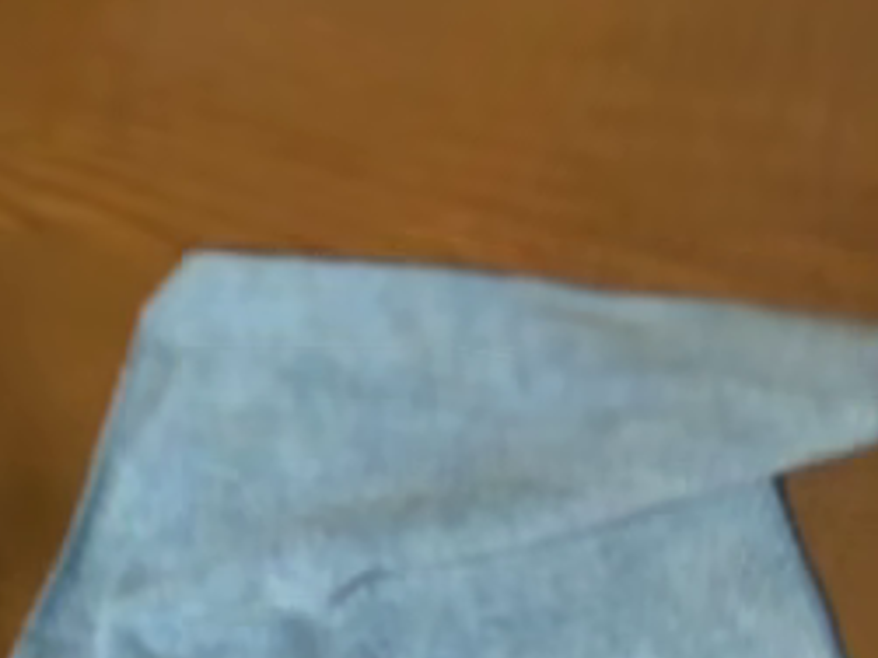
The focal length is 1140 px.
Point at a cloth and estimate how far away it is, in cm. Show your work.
Position in the image: (432, 624)
Endpoints: (63, 550), (838, 645)
Apparent span = √((838 − 63)² + (645 − 550)²) = 781 px
Physical span ≈ 29.0 cm
Depth = focal length × physical span / apparent span = 1140 × 29.0 / 781 = 42.3 cm
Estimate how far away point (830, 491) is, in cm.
37.4
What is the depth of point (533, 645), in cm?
38.3
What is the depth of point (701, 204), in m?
0.430
